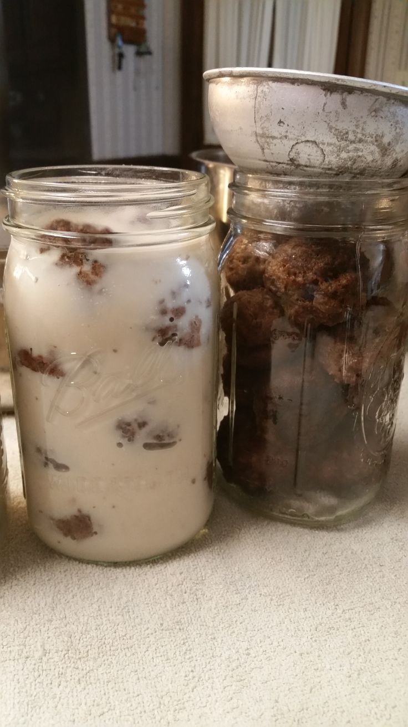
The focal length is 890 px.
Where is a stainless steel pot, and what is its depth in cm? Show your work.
Position in the image: (217, 185)
Opposite edges: (212, 148), (220, 246)
Size in pixels = sqrt((220 - 212)**2 + (246 - 148)**2) = 98 px
Physical size ~ 7.2 cm
Depth = focal length * physical size / size in pixels = 890 * 7.2 / 98 = 65.4 cm
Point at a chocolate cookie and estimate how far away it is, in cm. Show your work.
Position in the image: (317, 280)
Opposite edges: (265, 268), (365, 292)
Size in pixels = sqrt((365 - 265)**2 + (292 - 268)**2) = 103 px
Physical size ~ 4.9 cm
Depth = focal length * physical size / size in pixels = 890 * 4.9 / 103 = 42.3 cm
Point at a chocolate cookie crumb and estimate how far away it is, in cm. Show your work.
Position in the image: (39, 364)
Opposite edges: (16, 354), (63, 374)
Size in pixels = sqrt((63 - 16)**2 + (374 - 354)**2) = 51 px
Physical size ~ 2.3 cm
Depth = focal length * physical size / size in pixels = 890 * 2.3 / 51 = 40.1 cm
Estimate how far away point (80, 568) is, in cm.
43.5
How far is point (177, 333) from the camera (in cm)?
40.5
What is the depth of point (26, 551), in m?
0.445
